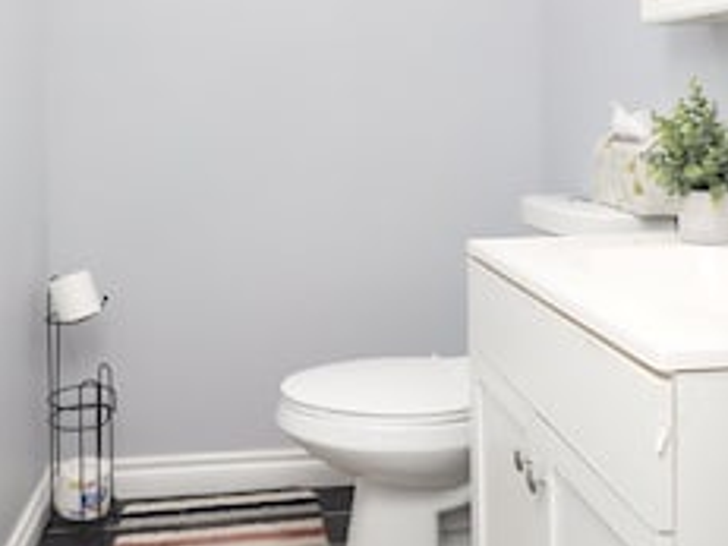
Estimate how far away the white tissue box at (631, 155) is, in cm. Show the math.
Endpoints: (634, 110), (634, 216)
Real size ≈ 21.8 cm
Size in pixels = 216 - 110 = 106 px
Focal length ≈ 940 px
Distance = focal length × real size / size in pixels = 940 × 21.8 / 106 = 193.3 cm
